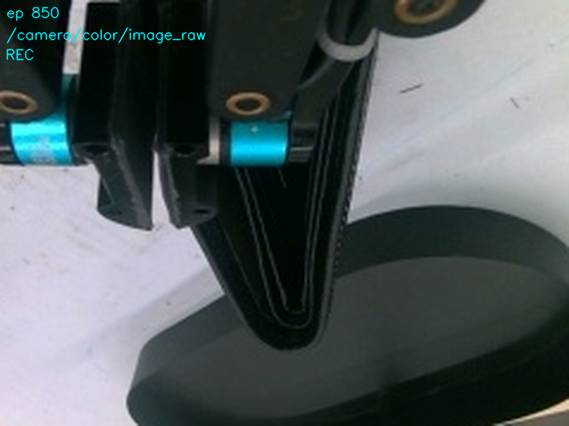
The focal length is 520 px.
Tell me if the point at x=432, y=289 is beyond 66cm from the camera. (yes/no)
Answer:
no
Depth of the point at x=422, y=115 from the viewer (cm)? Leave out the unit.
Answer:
21.1
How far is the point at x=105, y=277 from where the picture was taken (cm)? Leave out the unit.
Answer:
29.7
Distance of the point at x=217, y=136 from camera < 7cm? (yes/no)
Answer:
no
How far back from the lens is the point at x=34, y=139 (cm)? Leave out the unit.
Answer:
7.9
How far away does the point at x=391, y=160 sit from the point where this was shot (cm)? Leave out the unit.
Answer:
22.8
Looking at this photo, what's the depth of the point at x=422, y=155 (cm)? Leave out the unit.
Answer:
22.6
